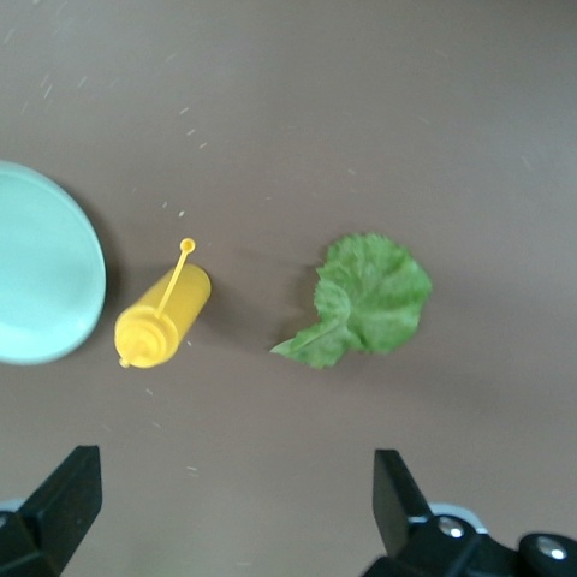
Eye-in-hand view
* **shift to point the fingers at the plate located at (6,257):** left 26 cm; up 6 cm
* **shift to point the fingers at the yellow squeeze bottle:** left 7 cm; up 1 cm
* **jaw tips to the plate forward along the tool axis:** 32 cm
